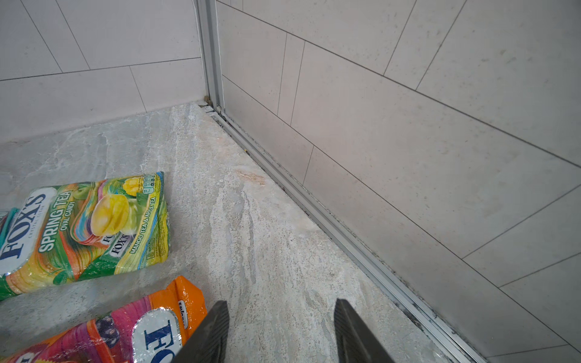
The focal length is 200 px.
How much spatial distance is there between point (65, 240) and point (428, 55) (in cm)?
38.1

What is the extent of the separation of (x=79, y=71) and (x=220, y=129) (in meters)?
0.245

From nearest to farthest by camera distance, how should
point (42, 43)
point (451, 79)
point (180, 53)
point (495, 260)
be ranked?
point (451, 79) → point (495, 260) → point (42, 43) → point (180, 53)

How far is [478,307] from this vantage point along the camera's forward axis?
0.237 meters

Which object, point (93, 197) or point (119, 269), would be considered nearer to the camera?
point (119, 269)

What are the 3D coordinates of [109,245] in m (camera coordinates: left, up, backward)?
(0.181, -0.049, -0.217)

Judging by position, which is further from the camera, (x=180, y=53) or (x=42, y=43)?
(x=180, y=53)

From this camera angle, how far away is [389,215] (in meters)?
0.276

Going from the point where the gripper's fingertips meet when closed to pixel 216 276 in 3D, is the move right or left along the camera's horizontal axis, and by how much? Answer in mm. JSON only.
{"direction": "left", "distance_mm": 72}

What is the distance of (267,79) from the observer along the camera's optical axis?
354 mm

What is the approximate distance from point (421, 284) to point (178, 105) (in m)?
0.543

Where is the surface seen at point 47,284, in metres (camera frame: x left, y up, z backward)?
(0.222, -0.078, -0.193)

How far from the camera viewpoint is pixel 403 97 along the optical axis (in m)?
0.205

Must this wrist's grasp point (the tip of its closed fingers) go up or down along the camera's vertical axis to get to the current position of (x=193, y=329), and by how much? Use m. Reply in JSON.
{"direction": "down", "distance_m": 0.064}

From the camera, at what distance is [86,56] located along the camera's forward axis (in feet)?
1.144

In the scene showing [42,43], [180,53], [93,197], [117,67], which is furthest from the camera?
[180,53]

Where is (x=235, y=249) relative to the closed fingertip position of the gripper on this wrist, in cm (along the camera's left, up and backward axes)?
(5.4, -1.3, -16.2)

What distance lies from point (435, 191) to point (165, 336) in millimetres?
296

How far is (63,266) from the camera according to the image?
19.7cm

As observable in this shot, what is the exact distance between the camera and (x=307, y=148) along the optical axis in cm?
34.8

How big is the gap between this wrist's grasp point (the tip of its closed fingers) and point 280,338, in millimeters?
136

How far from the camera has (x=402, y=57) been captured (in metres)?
0.191

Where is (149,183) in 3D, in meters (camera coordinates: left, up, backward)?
(0.173, 0.015, -0.270)

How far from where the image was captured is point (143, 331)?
176mm

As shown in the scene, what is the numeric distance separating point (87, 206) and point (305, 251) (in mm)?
263

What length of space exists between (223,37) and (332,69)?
274 mm

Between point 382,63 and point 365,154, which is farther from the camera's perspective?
point 365,154
